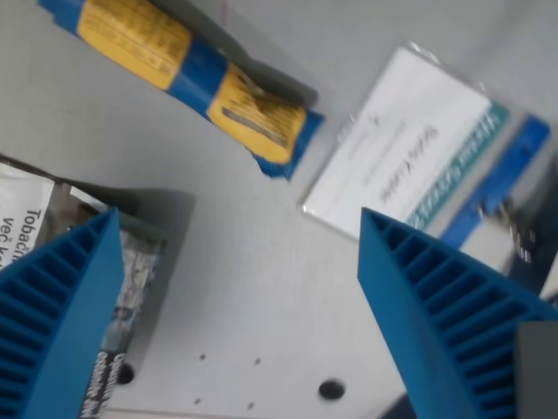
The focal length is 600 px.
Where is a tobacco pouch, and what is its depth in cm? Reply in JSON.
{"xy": [7, 227], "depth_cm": 35.0}
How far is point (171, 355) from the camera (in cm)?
39.2
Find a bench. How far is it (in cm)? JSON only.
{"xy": [249, 308], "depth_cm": 37.8}
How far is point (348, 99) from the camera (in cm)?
32.5
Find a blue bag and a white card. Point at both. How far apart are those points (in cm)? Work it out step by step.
Blue bag: at (182, 72), depth ≈ 28.5 cm
White card: at (408, 147), depth ≈ 33.5 cm
Gap in the image plane ≈ 12.5 cm
Depth gap = 33.5 − 28.5 = 5.0 cm
Total distance = √(gap in the image plane² + depth gap²) = √(12.5² + 5.0²) = 13.5 cm
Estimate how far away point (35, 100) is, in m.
0.324
